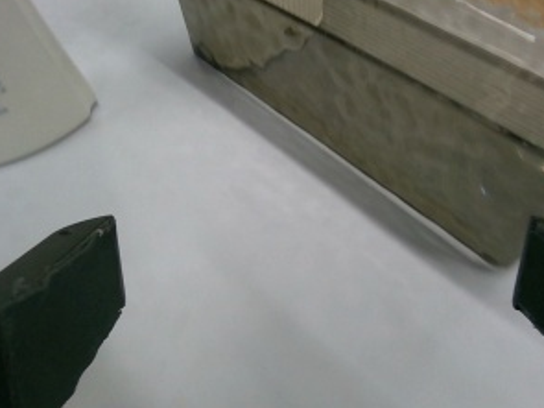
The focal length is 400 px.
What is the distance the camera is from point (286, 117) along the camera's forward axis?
0.841 ft

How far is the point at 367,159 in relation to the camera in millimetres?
216

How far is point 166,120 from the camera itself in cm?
26.8

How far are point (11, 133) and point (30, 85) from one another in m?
0.033

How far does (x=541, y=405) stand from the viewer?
0.165 metres

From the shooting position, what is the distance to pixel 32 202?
240 millimetres

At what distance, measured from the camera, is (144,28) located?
1.065 ft

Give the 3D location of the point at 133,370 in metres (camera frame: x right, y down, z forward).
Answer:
(-0.063, 0.076, 0.184)

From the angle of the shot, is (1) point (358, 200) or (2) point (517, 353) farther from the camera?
(1) point (358, 200)

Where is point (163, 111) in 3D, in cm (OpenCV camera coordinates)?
(-7.3, -6.2, 27.3)

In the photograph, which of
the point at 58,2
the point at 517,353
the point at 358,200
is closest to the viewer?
the point at 517,353

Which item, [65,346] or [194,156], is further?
[194,156]

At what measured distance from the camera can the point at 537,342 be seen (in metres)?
0.178

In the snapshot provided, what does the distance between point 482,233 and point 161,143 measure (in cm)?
19.1

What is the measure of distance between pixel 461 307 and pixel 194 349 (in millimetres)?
128

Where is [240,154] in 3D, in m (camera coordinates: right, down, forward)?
(-0.019, -0.031, 0.248)

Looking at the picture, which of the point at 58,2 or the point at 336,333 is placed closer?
the point at 336,333

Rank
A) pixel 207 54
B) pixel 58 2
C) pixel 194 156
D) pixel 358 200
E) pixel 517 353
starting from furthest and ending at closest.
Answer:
pixel 58 2 → pixel 207 54 → pixel 194 156 → pixel 358 200 → pixel 517 353

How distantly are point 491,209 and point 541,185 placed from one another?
28 millimetres

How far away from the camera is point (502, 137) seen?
143 mm

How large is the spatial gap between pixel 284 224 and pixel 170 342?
8.3cm

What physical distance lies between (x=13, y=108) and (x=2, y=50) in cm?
3.4

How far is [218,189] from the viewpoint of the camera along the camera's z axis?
235 mm
